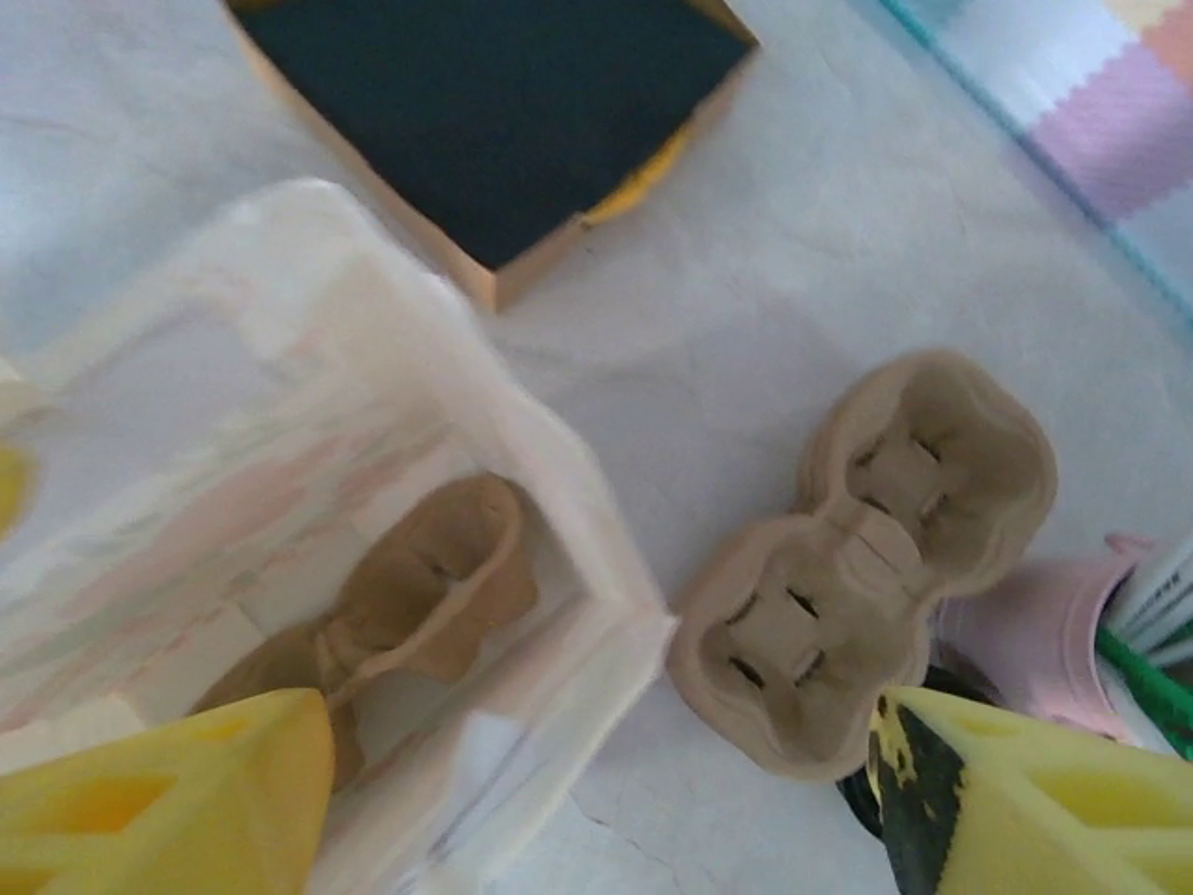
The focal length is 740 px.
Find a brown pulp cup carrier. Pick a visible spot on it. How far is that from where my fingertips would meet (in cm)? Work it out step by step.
Where the fingertips would meet: at (599, 726), depth ≈ 9.3 cm
Brown pulp cup carrier: at (925, 470), depth ≈ 38.7 cm
Forward = object depth − fingertip depth = 38.7 − 9.3 = 29.4 cm
Right of the fingertips ≈ 17.7 cm
Down from the fingertips ≈ -2.4 cm
Distance = √(forward² + right² + down²) = √(29.4² + 17.7² + (-2.4)²) = 34.4 cm
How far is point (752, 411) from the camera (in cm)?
42.9
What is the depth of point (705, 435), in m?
0.423
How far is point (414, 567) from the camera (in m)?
0.374
